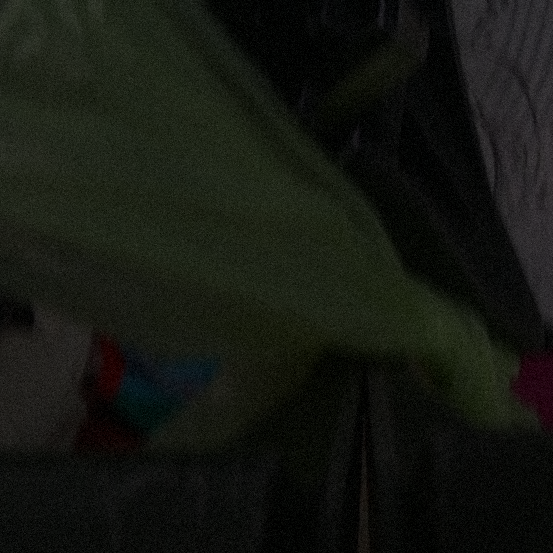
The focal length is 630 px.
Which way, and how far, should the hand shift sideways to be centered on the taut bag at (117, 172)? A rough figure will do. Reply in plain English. The side-to-side move that centers the gripper on the taut bag at (117, 172) is 0.04 meters left.
